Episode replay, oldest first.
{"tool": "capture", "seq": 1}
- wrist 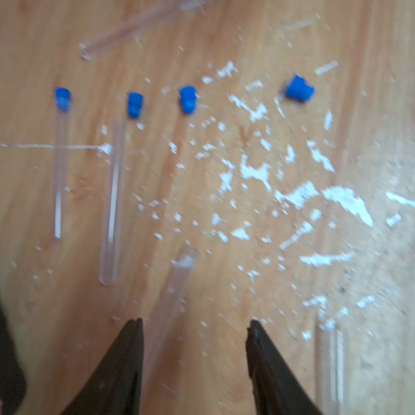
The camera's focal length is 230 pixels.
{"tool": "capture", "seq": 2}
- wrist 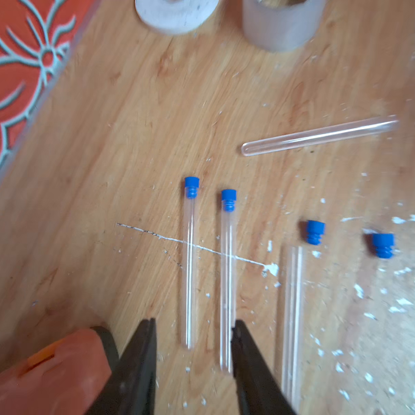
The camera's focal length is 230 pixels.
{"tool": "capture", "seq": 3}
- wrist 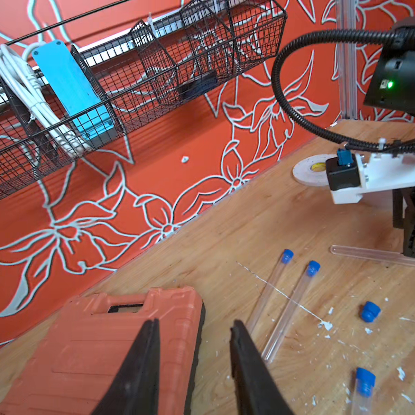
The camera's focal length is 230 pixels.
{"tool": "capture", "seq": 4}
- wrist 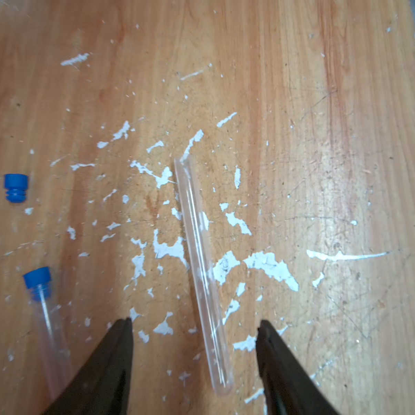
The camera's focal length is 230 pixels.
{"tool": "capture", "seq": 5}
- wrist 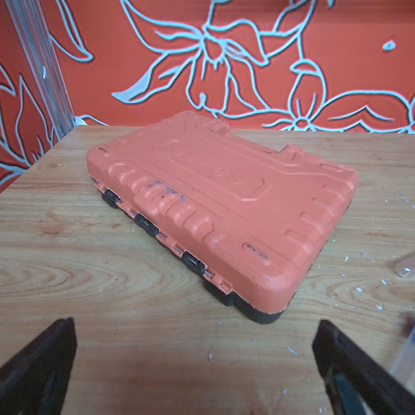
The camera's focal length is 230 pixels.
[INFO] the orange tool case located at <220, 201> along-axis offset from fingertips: 12 centimetres
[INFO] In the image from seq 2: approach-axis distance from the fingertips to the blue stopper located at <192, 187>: 17 centimetres
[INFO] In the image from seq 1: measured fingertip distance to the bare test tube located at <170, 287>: 11 centimetres
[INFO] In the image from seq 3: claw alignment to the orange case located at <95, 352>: 14 centimetres to the left and 24 centimetres down
